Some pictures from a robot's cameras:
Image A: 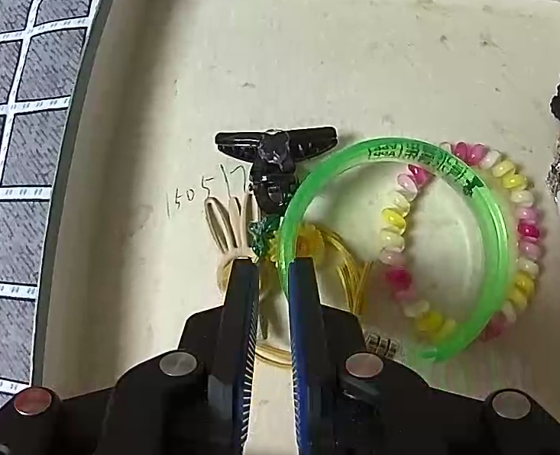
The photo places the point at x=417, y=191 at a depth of 16.8 cm.
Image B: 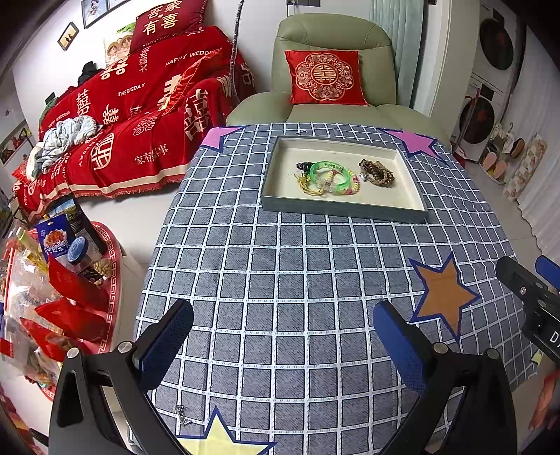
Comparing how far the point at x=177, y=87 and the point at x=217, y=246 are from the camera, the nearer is the point at x=217, y=246.
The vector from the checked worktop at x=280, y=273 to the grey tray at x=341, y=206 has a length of 14.2 cm.
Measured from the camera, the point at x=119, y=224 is 112.8 cm away.
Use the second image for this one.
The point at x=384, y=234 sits 32.7 cm from the camera.
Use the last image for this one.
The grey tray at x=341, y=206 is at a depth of 33.1 cm.
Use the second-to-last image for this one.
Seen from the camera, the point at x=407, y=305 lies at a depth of 16.1 cm.
